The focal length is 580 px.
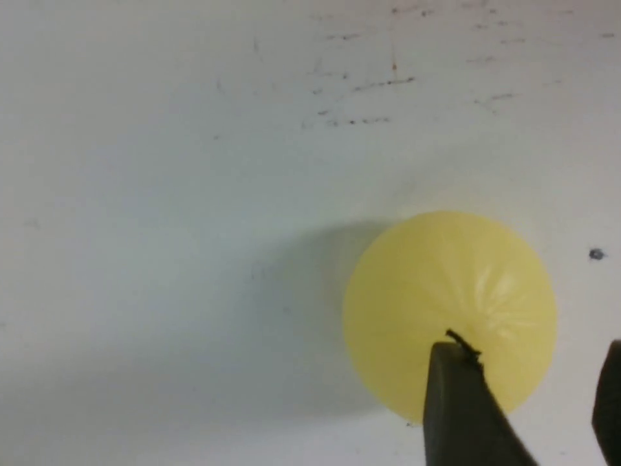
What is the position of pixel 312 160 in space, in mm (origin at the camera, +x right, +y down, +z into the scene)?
(0, -21, 169)

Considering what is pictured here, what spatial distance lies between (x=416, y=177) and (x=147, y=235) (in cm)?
8.0

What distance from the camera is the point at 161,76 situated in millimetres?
167

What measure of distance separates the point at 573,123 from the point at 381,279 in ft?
0.25

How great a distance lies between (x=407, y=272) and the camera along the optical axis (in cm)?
14.2

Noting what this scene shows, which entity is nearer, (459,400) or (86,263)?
(459,400)

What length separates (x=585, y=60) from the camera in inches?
6.57

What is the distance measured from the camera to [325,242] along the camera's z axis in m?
0.17

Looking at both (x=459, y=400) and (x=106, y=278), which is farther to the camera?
(x=106, y=278)

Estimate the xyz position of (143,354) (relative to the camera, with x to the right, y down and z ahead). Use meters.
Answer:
(-0.050, 0.036, 0.174)

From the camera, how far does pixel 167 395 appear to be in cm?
17.6

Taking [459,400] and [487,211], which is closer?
[459,400]

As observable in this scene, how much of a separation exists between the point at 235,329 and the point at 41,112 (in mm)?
84

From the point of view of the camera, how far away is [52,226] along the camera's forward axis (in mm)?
171

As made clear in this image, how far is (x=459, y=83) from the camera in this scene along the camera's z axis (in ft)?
0.55

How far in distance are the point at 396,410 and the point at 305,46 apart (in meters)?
0.10

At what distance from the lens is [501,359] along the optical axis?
13.7cm

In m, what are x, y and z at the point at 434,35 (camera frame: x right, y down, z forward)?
(0.035, -0.056, 0.166)

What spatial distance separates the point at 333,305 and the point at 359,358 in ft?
0.09

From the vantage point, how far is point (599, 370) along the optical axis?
0.361ft

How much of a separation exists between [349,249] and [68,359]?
90 mm
